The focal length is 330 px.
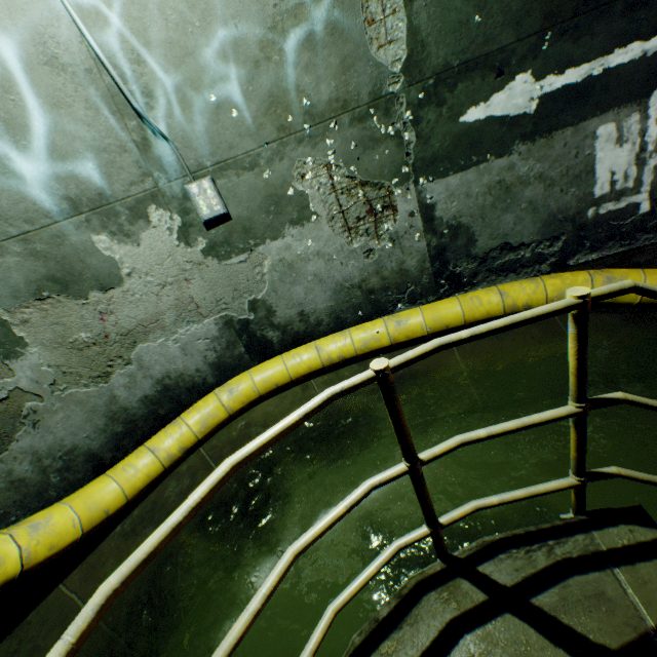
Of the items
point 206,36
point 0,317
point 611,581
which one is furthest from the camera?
point 0,317

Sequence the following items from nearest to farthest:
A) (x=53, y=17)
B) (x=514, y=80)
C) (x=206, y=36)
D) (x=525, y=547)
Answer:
(x=525, y=547) → (x=53, y=17) → (x=206, y=36) → (x=514, y=80)

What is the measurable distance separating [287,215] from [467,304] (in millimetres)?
2466

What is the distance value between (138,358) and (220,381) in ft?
3.41

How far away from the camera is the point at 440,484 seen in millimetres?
3074

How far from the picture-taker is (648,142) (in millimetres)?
3541

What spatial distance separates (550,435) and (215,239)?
4.08 metres

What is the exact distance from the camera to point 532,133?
11.6 ft

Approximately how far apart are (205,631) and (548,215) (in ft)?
17.9

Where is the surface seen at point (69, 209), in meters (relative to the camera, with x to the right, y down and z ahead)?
(-2.46, -1.12, 3.11)

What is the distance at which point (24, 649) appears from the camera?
106 inches

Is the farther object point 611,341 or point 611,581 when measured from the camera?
point 611,341

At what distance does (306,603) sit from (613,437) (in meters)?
2.97

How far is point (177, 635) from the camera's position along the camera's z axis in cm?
272

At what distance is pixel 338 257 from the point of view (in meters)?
4.24

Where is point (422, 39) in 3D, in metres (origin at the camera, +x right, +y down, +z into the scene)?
(0.88, -2.70, 3.07)

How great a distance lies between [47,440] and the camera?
327 centimetres

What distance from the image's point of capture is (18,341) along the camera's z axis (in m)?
3.09

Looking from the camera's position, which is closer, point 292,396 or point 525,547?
point 525,547

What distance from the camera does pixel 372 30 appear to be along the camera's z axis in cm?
298

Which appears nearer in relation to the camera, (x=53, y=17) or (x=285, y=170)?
(x=53, y=17)

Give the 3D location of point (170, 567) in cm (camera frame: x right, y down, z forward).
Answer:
(-149, 226, 312)

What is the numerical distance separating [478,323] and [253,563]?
3.72m
